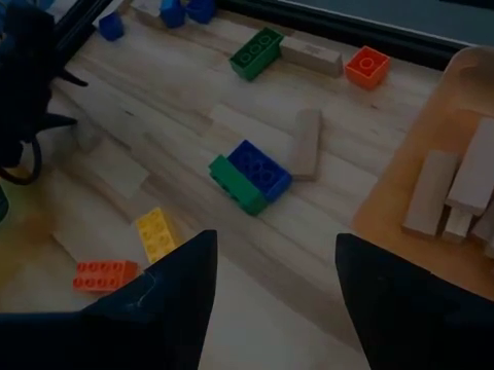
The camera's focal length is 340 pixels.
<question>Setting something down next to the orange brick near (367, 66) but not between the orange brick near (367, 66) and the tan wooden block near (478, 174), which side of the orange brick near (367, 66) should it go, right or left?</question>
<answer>left</answer>
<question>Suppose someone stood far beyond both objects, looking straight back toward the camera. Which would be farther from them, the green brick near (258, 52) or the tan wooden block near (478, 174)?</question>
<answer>the tan wooden block</answer>
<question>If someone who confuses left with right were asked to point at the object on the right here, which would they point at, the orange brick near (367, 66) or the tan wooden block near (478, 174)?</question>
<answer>the orange brick</answer>
